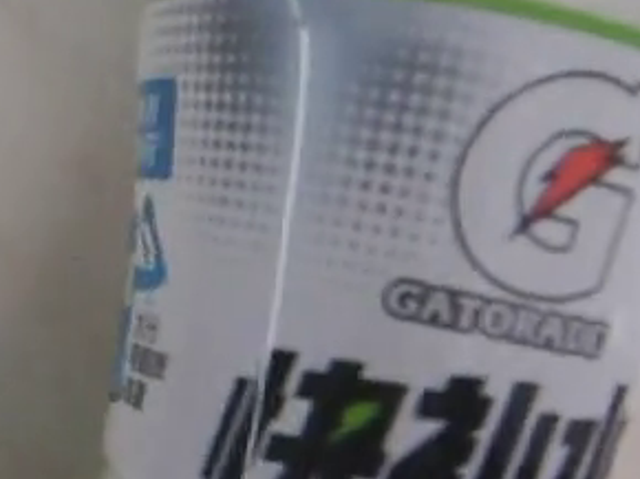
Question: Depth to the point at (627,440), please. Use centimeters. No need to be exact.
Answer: Roughly 18 cm.

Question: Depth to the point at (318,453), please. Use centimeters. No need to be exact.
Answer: Roughly 10 cm.

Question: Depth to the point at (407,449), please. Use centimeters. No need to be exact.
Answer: Roughly 10 cm.

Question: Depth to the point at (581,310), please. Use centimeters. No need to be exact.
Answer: Roughly 11 cm.

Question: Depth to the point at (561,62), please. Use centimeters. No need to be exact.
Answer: Roughly 10 cm.

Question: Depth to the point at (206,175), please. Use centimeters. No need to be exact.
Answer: Roughly 11 cm.

